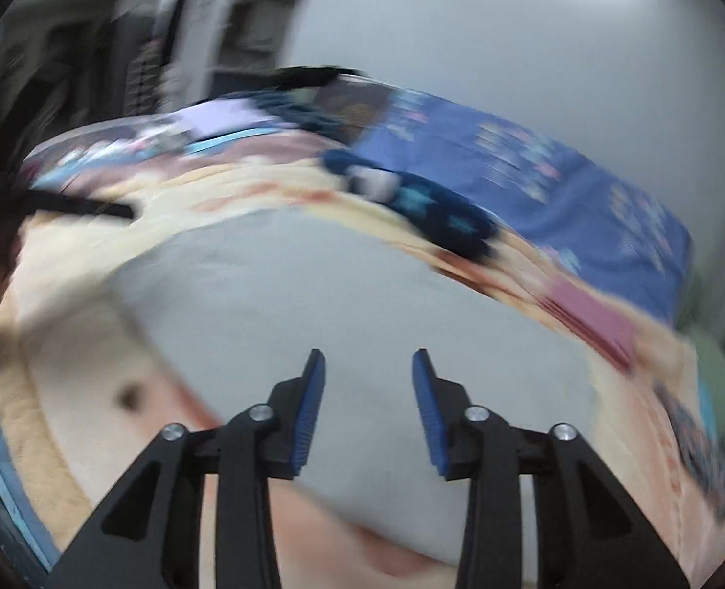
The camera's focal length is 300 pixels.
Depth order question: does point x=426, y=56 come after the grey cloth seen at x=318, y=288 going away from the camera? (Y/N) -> Y
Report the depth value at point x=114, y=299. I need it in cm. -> ~19.4cm
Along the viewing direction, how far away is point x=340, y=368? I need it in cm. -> ~21.8cm
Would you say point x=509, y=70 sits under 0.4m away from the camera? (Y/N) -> N
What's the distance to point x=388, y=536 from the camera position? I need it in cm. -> ~12.6cm
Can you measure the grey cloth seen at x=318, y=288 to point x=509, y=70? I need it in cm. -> ~131.8cm
